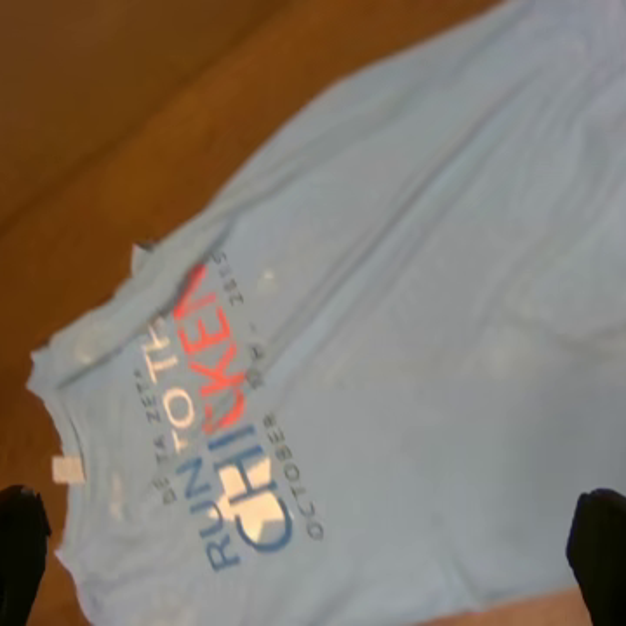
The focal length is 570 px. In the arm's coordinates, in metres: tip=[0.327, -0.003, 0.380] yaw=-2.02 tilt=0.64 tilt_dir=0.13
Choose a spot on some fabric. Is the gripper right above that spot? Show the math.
Fabric: pixel (480, 315)
Where the gripper would land: (492, 397)
Offset right in the image ≈ -0.008 m
Offset up in the image ≈ 0.067 m
Image right, in the arm's axes = (cos(yaw), sin(yaw)) = (cos(-2.02), sin(-2.02)) = (-0.434, -0.901)
Image up, in the arm's axes = (-sin(yaw), cos(yaw)) = (0.901, -0.434)
Move = offset right · image right + offset up · image up = -0.008 · (-0.434, -0.901) + 0.067 · (0.901, -0.434) = (0.064, -0.022) m
New position = tip + move = (0.327, -0.003) + (0.064, -0.022) = (0.391, -0.025) m
Length of the move = √(0.064² + (-0.022)²) = 0.068 m
Lined up (within 0.02 m)? 0.068 ≥ 0.02, so no
